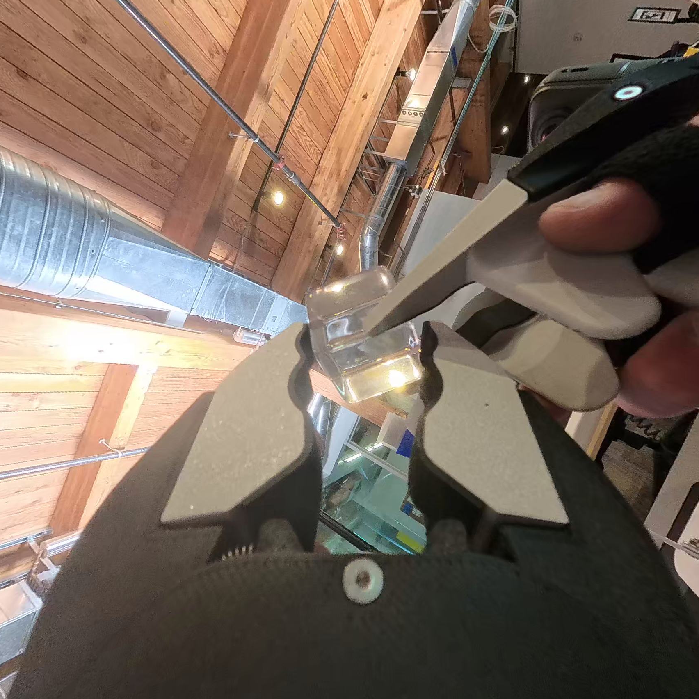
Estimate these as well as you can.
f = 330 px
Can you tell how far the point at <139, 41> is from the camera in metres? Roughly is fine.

Approximately 2.0 metres

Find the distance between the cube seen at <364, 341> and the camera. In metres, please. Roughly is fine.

Approximately 0.1 metres

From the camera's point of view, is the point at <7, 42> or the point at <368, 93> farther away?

The point at <368, 93>

